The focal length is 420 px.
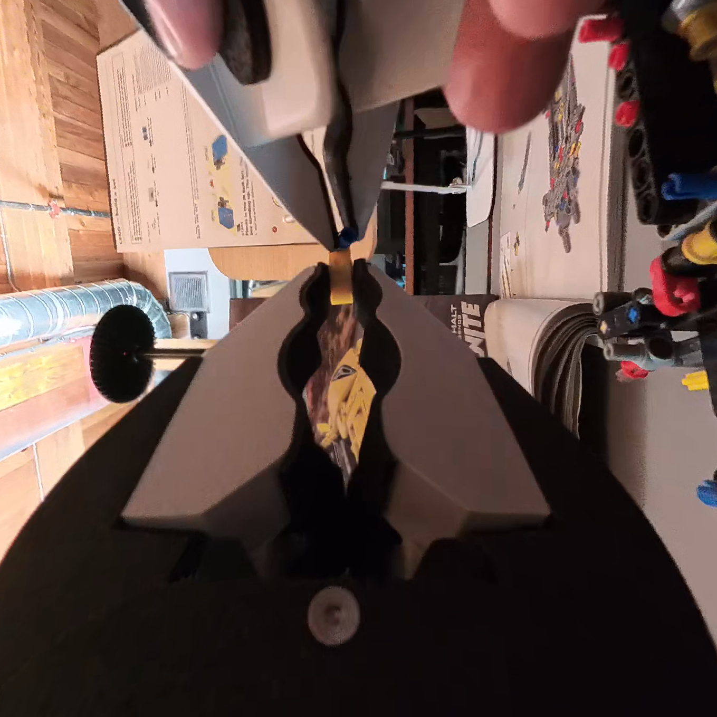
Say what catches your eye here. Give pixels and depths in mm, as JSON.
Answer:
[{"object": "blue pin", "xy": [347, 235], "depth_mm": 130}]

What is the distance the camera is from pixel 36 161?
2566 mm

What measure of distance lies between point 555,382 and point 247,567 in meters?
0.159

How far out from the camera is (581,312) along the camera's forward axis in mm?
177

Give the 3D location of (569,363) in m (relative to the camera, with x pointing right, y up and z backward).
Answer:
(0.087, 0.000, -0.182)

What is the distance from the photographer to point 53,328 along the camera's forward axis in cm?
223.8

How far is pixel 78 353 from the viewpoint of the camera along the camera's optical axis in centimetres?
274.7

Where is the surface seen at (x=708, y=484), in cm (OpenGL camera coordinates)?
(6.9, -2.4, -9.1)

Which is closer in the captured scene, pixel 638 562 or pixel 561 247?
pixel 638 562

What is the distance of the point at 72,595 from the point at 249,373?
0.152ft

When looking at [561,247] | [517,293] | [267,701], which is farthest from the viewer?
[517,293]

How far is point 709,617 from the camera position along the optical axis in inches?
5.24

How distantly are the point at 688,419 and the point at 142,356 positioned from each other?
73.34 inches

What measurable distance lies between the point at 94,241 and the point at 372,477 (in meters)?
4.329

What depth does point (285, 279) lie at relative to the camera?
18.82 inches

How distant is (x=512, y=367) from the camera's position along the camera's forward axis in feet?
0.904

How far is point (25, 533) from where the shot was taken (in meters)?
0.063
